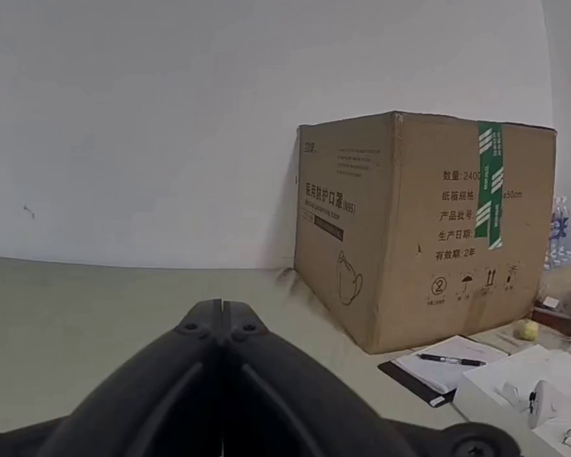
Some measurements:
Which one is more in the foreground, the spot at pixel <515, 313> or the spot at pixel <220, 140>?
spot at pixel <515, 313>
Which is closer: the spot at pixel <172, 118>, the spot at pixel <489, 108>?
spot at pixel <172, 118>
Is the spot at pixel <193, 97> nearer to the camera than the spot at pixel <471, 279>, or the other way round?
spot at pixel <471, 279>
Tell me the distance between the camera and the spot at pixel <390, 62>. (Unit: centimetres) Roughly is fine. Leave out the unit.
126
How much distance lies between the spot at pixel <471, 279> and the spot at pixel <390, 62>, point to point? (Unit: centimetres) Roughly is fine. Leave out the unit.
87
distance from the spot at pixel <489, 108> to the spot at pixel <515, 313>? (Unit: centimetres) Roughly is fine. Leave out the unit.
97
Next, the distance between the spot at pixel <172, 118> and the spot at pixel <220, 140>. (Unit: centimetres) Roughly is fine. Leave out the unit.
17
